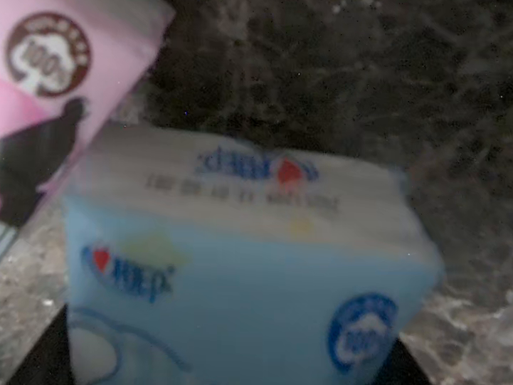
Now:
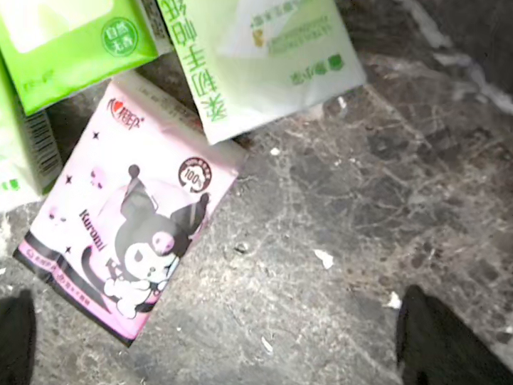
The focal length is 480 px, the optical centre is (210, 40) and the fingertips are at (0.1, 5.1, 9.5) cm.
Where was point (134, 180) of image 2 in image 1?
out of view
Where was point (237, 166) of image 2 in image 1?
[153, 35]
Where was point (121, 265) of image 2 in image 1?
out of view
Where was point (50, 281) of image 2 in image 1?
out of view
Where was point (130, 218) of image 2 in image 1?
out of view
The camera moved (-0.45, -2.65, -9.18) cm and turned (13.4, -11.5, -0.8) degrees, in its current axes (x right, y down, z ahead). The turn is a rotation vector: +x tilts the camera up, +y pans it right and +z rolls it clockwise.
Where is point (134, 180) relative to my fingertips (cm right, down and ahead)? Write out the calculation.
Same point in image 1: out of view, so can't triangulate
Depth ≈ 16.0 cm
Right of the camera ≈ -2.5 cm
Down from the camera ≈ 4.3 cm
Offset = (right, down, depth) - fingertips = (-2.5, 4.3, 16.0) - (0.1, 5.1, 9.5) = (-2.6, -0.8, 6.5) cm
Is that point where the fingertips would close? no
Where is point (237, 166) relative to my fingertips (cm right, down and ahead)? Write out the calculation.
Same point in image 1: (153, 35)
Lens distortion: small, but non-square pixels can throw off triangulation
Depth ≈ 16.0 cm
Right of the camera ≈ 0.9 cm
Down from the camera ≈ 3.9 cm
Offset = (right, down, depth) - fingertips = (0.9, 3.9, 16.0) - (0.1, 5.1, 9.5) = (0.8, -1.2, 6.5) cm
Is that point where the fingertips would close? no
